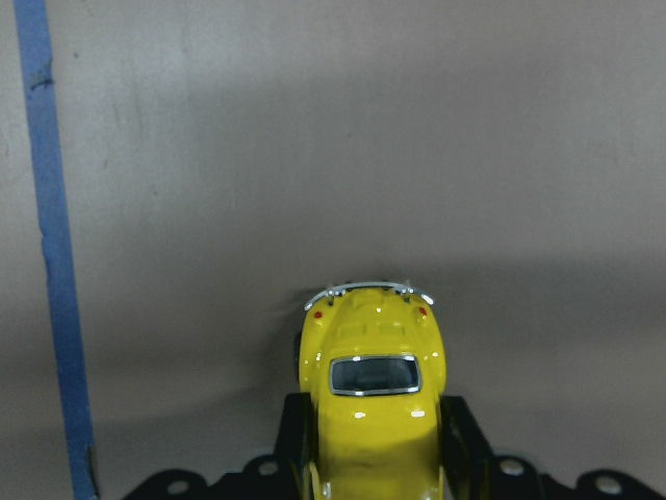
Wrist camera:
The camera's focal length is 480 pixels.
The camera sees the car located at (368, 406) at a depth of 131 mm.
The point at (288, 247) appears at a camera distance of 167 mm.
The segment joining the point at (202, 41) and the car located at (368, 406) has a length of 126 mm.
From the viewpoint of this photo, the point at (202, 41) is 159 mm away.
The point at (96, 134) has a depth from the camera of 162 mm.
From where the picture was taken, the point at (136, 53) is about 159 mm away.
The point at (436, 120) sits 162 mm from the camera.
